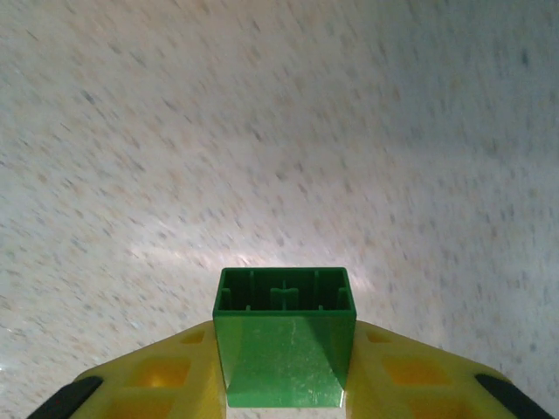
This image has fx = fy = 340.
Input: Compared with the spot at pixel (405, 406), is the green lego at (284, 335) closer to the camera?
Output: no
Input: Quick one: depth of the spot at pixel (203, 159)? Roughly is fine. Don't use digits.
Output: sixteen centimetres
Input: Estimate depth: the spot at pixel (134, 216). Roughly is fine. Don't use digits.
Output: eighteen centimetres
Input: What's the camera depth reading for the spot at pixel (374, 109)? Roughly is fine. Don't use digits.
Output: fifteen centimetres
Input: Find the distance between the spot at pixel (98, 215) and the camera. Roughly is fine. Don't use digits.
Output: eighteen centimetres
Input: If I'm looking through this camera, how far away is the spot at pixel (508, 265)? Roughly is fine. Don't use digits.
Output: seventeen centimetres
